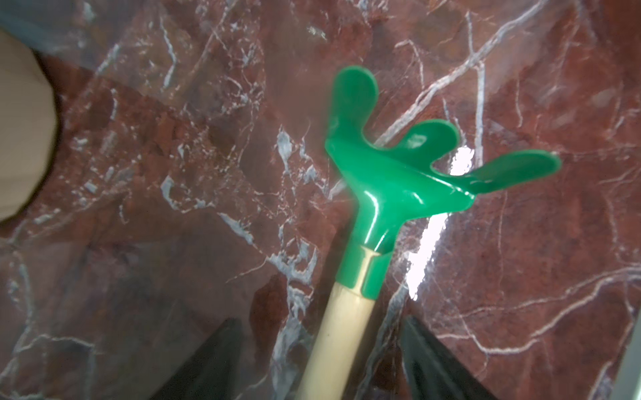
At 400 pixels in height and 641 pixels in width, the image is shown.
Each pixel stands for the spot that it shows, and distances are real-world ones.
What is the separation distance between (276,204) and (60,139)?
0.410 feet

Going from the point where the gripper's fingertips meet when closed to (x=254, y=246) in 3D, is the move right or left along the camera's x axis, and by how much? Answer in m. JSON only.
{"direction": "left", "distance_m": 0.032}

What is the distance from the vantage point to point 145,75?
0.120 metres

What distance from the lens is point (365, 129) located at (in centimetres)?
11.0

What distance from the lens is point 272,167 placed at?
112mm

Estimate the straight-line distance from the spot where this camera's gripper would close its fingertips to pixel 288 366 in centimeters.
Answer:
2.9

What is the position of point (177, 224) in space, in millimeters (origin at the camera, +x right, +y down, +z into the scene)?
(-73, 12, 114)

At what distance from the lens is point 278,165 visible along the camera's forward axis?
0.112 metres

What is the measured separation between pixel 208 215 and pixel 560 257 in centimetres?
16.4

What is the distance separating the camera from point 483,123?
105 millimetres

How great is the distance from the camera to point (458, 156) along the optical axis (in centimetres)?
10.5

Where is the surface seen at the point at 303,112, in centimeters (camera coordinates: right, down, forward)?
(-0.8, -4.1, 11.2)

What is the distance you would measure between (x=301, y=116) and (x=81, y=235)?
12.9cm

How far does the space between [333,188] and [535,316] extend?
10.4 centimetres

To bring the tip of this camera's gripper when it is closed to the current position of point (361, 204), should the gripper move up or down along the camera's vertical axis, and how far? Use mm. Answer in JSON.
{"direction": "up", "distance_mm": 48}

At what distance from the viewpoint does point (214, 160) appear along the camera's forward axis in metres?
0.115

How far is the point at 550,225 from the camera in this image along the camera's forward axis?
100mm

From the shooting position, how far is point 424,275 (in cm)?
10.3

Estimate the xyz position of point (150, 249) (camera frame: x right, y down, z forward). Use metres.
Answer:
(-0.087, 0.024, 0.114)

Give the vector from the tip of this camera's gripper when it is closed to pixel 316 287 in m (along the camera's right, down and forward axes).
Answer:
(-0.002, -0.011, 0.012)

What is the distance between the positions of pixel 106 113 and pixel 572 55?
23.4 cm

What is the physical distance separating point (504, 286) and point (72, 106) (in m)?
0.235
